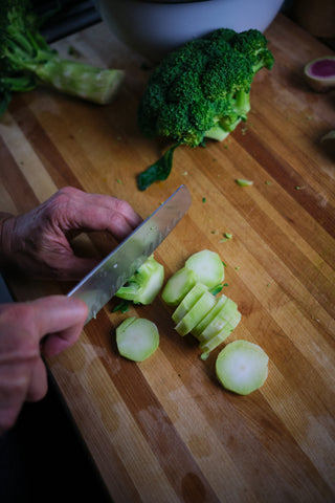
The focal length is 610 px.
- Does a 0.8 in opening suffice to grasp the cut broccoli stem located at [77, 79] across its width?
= No
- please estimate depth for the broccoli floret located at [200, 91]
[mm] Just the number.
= 526
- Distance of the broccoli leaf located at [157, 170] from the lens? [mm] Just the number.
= 563
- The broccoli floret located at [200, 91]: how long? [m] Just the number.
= 0.168
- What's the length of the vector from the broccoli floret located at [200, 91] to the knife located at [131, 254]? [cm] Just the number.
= 15.8
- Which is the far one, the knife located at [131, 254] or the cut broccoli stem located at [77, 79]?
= cut broccoli stem
